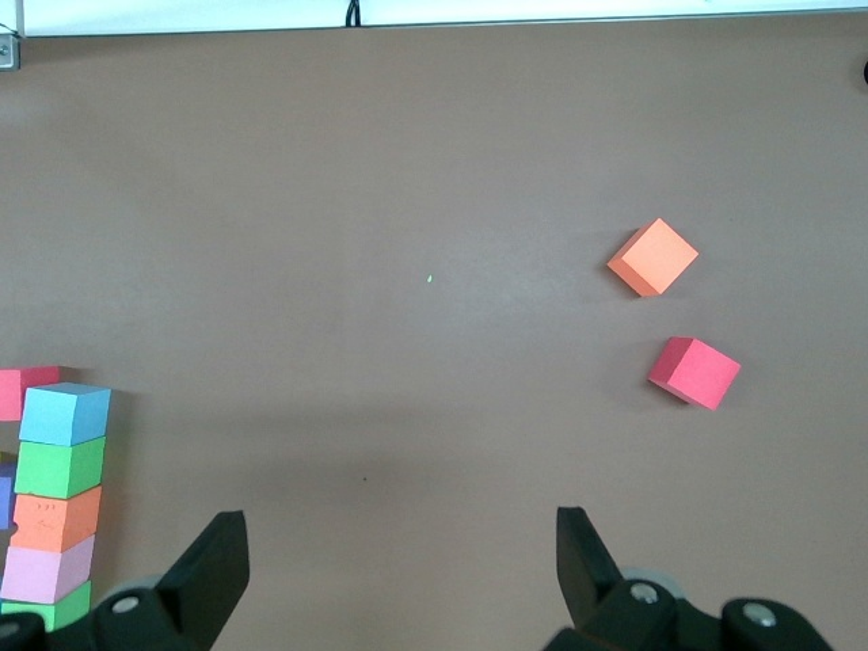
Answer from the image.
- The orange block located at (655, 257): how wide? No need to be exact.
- Roughly 7 cm
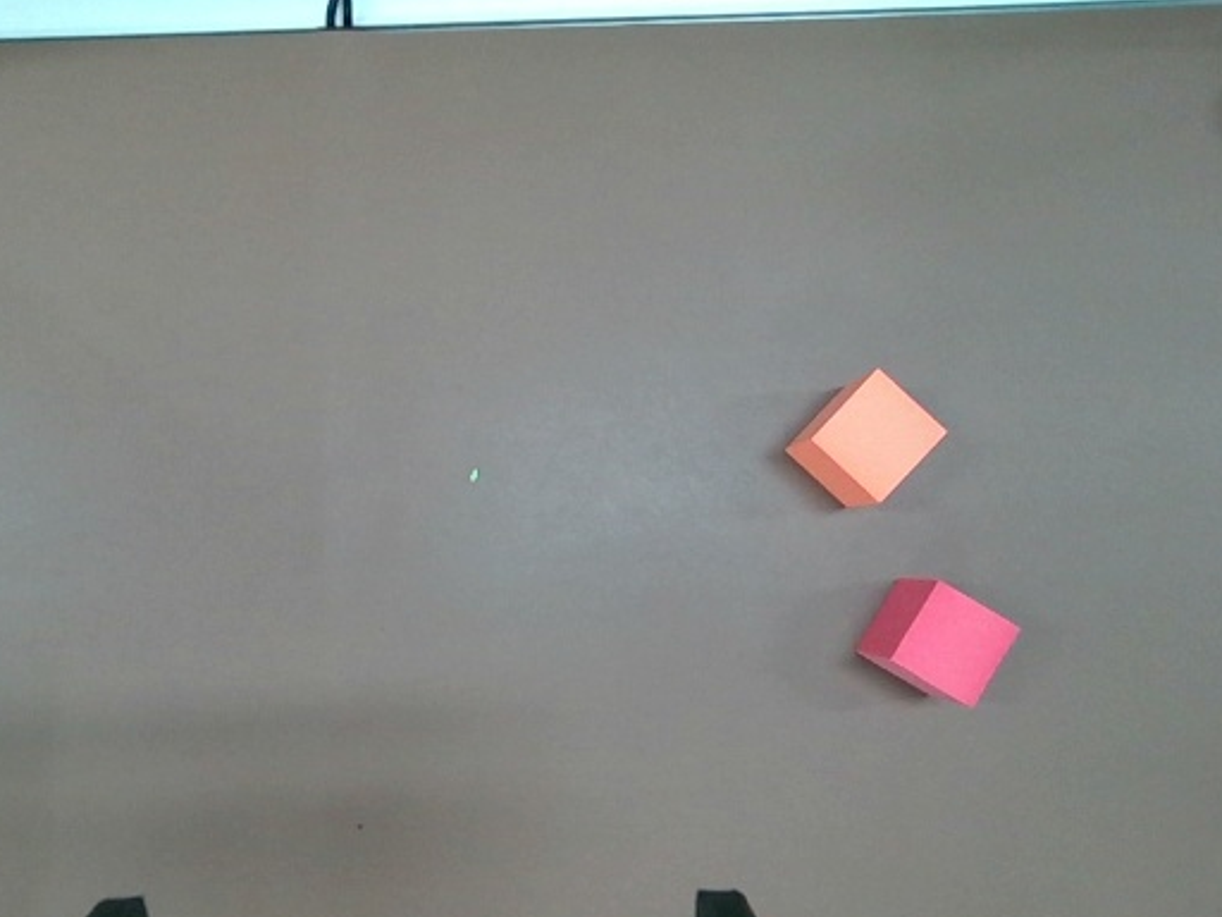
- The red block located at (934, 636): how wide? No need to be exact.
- Roughly 8 cm
